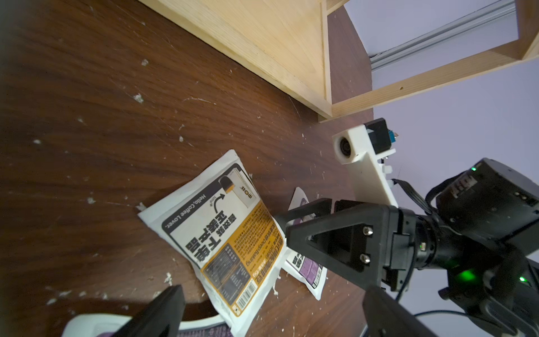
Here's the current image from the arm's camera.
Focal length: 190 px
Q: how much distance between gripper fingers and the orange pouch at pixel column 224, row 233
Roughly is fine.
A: Measured from the fingertips, the orange pouch at pixel column 224, row 233 is 7 centimetres away.
